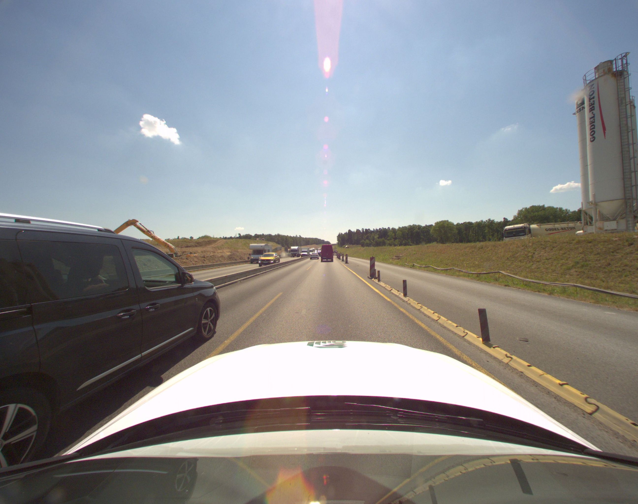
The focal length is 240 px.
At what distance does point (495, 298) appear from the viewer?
749 cm

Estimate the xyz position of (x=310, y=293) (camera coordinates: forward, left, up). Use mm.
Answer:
(9039, 513, -1610)

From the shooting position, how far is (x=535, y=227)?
3261cm

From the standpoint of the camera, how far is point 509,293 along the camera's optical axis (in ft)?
27.6

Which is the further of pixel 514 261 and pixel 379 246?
pixel 379 246

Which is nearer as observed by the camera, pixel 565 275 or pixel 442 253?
pixel 565 275

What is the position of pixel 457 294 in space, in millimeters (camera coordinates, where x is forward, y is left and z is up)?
(8179, -4601, -1500)

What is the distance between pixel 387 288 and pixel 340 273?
7542 mm

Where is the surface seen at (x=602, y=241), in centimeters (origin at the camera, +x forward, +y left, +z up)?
(1187, -1389, 47)

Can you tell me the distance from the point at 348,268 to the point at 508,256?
1177cm

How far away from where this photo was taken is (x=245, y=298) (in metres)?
8.13

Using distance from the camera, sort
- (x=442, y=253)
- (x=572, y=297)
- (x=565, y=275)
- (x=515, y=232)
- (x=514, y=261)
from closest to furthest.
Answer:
(x=572, y=297), (x=565, y=275), (x=514, y=261), (x=442, y=253), (x=515, y=232)

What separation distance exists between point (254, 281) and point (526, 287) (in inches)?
504

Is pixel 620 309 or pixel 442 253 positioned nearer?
pixel 620 309

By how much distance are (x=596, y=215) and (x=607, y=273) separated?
21259mm

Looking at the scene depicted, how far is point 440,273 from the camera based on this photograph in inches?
680

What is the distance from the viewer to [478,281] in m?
11.9

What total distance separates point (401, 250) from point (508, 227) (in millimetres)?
15742

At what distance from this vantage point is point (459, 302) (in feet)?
22.8

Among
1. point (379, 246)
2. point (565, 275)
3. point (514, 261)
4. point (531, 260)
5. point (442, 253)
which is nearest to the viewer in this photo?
point (565, 275)

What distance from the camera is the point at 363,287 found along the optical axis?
1021 centimetres

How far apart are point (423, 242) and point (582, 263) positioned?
83.6 feet

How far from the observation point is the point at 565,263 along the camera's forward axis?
12094 millimetres
